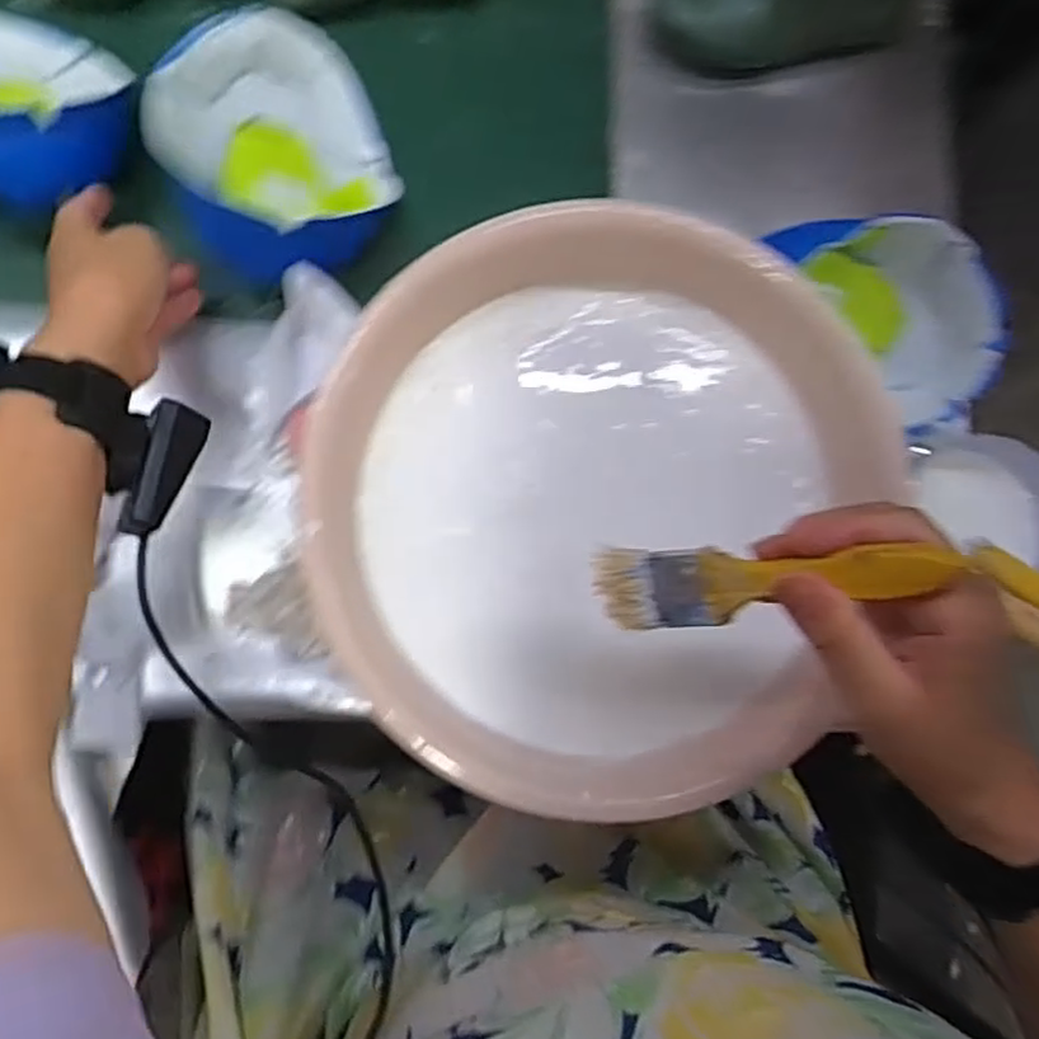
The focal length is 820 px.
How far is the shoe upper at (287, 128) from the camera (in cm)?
52.4
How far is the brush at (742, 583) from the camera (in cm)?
33.4
